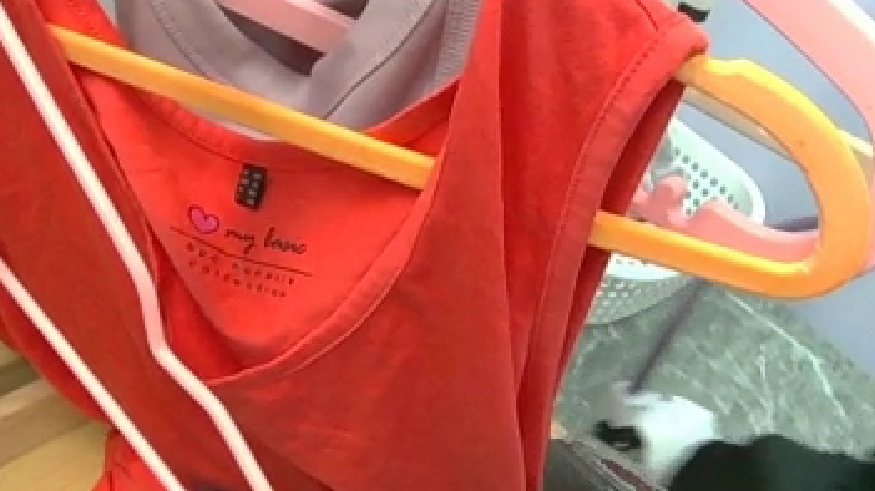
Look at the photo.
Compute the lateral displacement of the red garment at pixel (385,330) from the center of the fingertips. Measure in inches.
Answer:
1.3 inches right
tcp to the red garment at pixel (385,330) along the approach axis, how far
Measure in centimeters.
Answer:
14.1 centimeters
